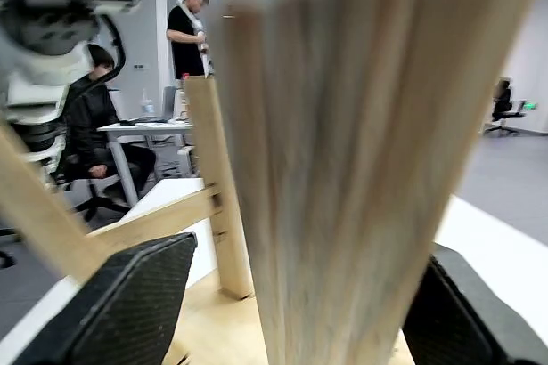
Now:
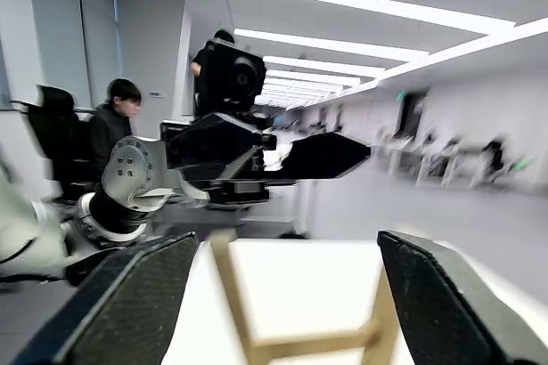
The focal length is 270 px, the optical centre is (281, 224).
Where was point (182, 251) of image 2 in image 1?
on the gripper
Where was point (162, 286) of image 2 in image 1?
on the gripper
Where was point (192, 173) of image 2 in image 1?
moved
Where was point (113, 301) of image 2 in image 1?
on the gripper
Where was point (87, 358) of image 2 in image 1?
on the gripper
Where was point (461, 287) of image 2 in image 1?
on the gripper
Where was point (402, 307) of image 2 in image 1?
on the gripper
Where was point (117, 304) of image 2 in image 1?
on the gripper
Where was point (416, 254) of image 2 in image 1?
on the gripper
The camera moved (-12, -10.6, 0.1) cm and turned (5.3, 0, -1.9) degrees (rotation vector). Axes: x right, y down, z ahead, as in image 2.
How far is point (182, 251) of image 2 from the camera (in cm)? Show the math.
Same point in image 1: it moves with the camera, so can't triangulate
Depth by eye ≈ 8.8 cm
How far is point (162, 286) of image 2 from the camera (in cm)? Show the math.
Same point in image 1: it moves with the camera, so can't triangulate
Depth by eye ≈ 7.6 cm
